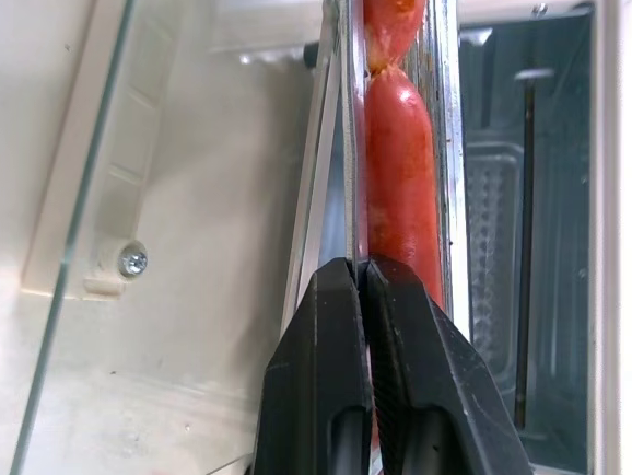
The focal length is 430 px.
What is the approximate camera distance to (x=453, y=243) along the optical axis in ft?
0.38

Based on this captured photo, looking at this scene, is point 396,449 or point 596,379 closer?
point 396,449

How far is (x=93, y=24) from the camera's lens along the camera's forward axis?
164 mm

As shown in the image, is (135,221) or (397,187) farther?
(135,221)

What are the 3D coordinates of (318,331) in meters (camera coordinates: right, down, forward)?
(0.000, 0.015, 0.068)

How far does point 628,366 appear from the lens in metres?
0.19

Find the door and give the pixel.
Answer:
(107, 188)

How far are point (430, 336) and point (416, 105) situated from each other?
0.184 ft

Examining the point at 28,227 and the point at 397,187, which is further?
the point at 28,227

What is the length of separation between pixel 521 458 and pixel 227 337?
23.6 cm

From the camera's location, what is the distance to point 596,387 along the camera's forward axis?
0.19m

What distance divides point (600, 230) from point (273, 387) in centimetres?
20.0

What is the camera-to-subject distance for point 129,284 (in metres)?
0.19

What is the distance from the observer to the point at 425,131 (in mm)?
99

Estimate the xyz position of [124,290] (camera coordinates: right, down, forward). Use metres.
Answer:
(-0.082, 0.023, 0.185)

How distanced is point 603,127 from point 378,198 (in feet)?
0.58

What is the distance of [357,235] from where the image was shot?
0.317ft

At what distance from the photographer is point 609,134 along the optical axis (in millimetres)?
207
